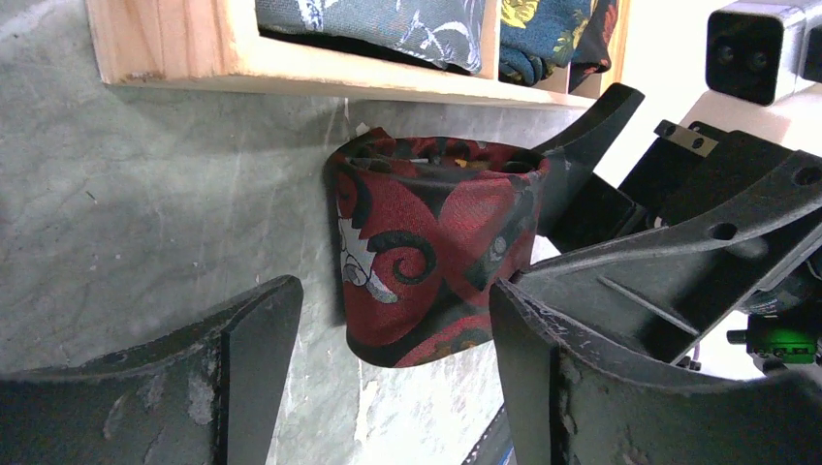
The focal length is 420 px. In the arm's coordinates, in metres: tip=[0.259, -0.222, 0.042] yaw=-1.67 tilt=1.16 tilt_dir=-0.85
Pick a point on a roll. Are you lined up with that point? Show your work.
Roll: at (426, 252)
Where the gripper would land if lowered vertically: (392, 284)
Offset right in the picture ≈ 0.002 m
Offset up in the picture ≈ 0.012 m
Picture right, in the arm's axes = (cos(yaw), sin(yaw)) = (cos(-1.67), sin(-1.67)) = (-0.099, -0.995)
Picture up, in the arm's axes = (-sin(yaw), cos(yaw)) = (0.995, -0.099)
Move = offset right * picture right + offset up * picture up = 0.002 * (-0.099, -0.995) + 0.012 * (0.995, -0.099) = (0.012, -0.003) m
Goal = tip + move = (0.259, -0.222) + (0.012, -0.003) = (0.271, -0.225) m
Length of the move = sqrt(0.012^2 + (-0.003)^2) = 0.012 m
Lined up (within 0.02 m)? 0.012 < 0.02, so yes
